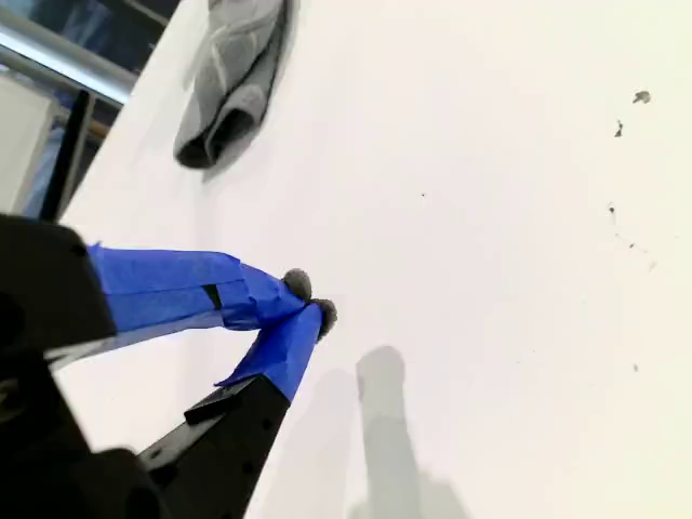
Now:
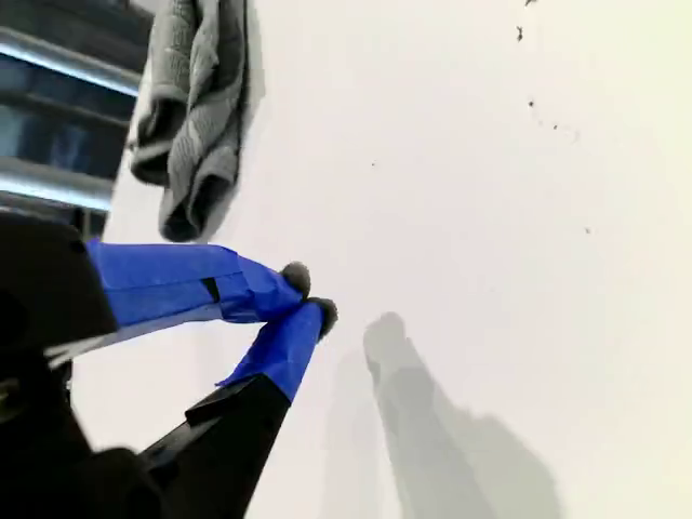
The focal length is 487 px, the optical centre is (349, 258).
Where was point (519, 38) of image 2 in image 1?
[616, 134]
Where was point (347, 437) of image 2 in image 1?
[318, 456]
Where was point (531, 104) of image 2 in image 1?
[611, 210]
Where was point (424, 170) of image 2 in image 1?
[472, 224]
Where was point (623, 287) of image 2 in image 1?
[648, 437]
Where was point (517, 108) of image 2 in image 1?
[592, 206]
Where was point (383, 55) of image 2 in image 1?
[461, 82]
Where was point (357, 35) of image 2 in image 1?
[439, 47]
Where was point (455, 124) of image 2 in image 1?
[520, 192]
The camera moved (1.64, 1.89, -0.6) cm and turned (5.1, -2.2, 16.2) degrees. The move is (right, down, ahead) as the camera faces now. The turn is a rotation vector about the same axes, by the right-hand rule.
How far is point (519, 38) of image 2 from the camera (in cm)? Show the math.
Same point in image 1: (616, 134)
Lens distortion: small
Without the rotation = (616, 134) rotated by (-5.1, 2.2, -16.2) degrees = (594, 105)
Shift in x = 594 - 519 = 75 px
Pixels from centre = 594 - 349 = 245 px
Depth = (focal length * move right - pixels from centre * move ahead) / shift = (487 * 1.64 - 245 * (-0.6)) / 75 = (798.68 - (-147)) / 75 = 945.68 / 75 = 12.6 cm
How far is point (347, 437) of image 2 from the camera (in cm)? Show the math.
Same point in image 1: (318, 456)
Lens distortion: small
Without the rotation = (318, 456) rotated by (-5.1, 2.2, -16.2) degrees = (401, 506)
Shift in y = 506 - 437 = 69 px
Pixels from centre = 506 - 258 = 248 px
Depth = (focal length * move down - pixels from centre * move ahead) / shift = (487 * 1.89 - 248 * (-0.6)) / 69 = (920.43 - (-148.8)) / 69 = 1069.23 / 69 = 15.5 cm
